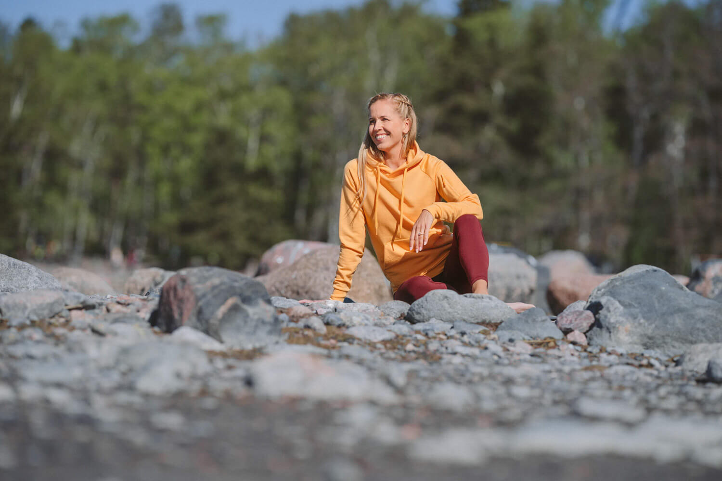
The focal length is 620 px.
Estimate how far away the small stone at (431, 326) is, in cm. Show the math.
Endpoints: (413, 329), (451, 323)
Actual span ≈ 23.5 cm
Span in the image = √((451 - 413)² + (329 - 323)²) = 38 px
Distance = focal length · actual span / span in the image = 620 · 23.5 / 38 = 383.4 cm
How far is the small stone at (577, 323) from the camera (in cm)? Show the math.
Endpoints: (556, 322), (594, 320)
Actual span ≈ 24.9 cm
Span in the image = √((594 - 556)² + (322 - 320)²) = 38 px
Distance = focal length · actual span / span in the image = 620 · 24.9 / 38 = 406.3 cm
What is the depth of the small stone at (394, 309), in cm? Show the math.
Endpoints: (379, 307), (409, 307)
Actual span ≈ 21.2 cm
Span in the image = 409 - 379 = 30 px
Distance = focal length · actual span / span in the image = 620 · 21.2 / 30 = 438.1 cm
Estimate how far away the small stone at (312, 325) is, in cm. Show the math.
Endpoints: (300, 319), (326, 330)
Actual span ≈ 16.5 cm
Span in the image = √((326 - 300)² + (330 - 319)²) = 28 px
Distance = focal length · actual span / span in the image = 620 · 16.5 / 28 = 365.4 cm
